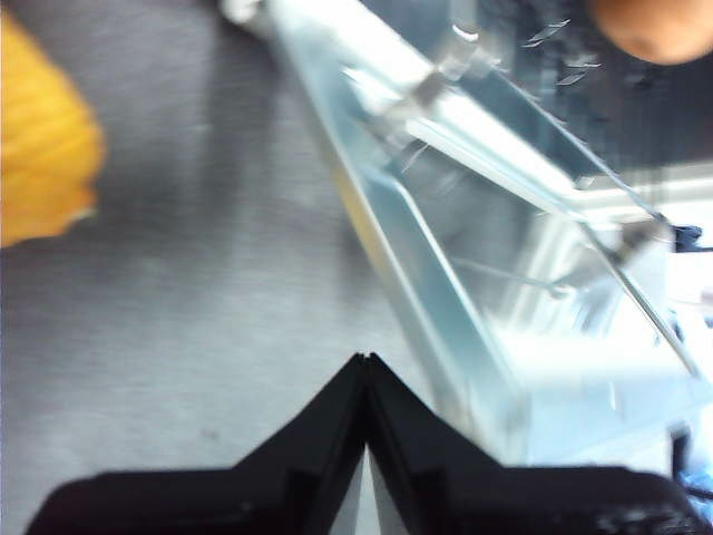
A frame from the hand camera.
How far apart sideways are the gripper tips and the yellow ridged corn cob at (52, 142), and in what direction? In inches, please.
left 3.1 in
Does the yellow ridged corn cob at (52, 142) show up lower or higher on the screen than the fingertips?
higher
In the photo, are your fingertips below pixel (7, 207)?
yes
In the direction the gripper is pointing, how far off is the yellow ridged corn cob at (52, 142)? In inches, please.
about 1.1 in
